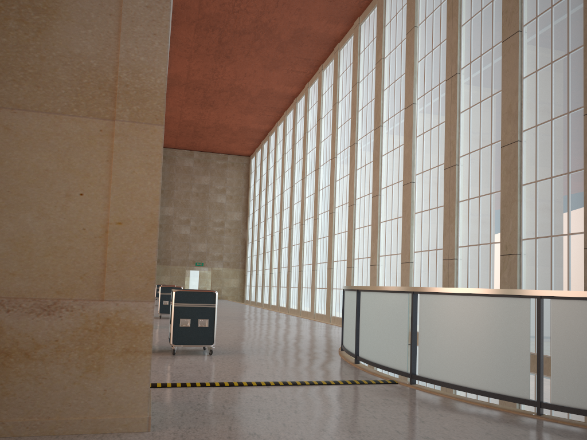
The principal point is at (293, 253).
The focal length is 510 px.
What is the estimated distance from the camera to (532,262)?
1497 centimetres

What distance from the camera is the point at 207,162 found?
60.2 m

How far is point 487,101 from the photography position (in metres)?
17.4

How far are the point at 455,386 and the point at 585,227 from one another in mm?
7412

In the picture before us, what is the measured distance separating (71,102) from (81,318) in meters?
2.44

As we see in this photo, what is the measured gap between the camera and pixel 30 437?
17.5ft

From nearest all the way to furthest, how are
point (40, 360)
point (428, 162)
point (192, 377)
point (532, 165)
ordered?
1. point (40, 360)
2. point (192, 377)
3. point (532, 165)
4. point (428, 162)

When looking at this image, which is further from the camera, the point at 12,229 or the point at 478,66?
the point at 478,66

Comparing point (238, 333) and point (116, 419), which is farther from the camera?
point (238, 333)

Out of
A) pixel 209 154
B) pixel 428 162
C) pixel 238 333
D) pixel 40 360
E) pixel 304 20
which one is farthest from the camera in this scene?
pixel 209 154

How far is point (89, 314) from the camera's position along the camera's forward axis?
5.63 metres

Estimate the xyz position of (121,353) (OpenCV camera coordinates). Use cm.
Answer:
(-193, 112, 570)

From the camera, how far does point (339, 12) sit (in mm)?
28792

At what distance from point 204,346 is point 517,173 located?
1068cm

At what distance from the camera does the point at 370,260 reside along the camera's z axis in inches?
1031

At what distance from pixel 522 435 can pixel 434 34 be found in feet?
62.5

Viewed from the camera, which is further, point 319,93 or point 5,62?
point 319,93

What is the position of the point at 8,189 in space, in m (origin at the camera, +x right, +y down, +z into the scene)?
(-3.10, -0.69, 5.51)

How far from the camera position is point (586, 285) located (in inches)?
508

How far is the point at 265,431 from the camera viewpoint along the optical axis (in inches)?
231

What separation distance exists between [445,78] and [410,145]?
3.23 metres

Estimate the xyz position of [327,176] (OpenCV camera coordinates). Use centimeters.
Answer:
(225, -509, 3348)

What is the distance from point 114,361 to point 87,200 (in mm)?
1830
